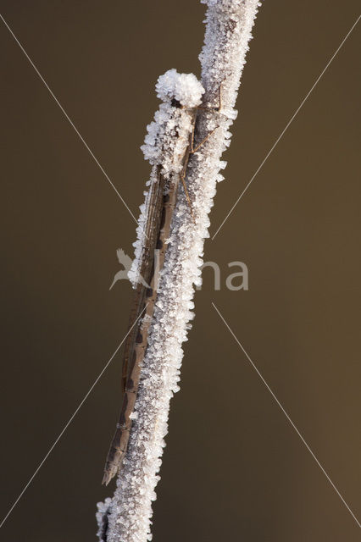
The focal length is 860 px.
Input: Compute the real length of the damselfly at column 153, row 232. Use centimeters. Roughly is fine.
Output: Around 4 cm, longest side.
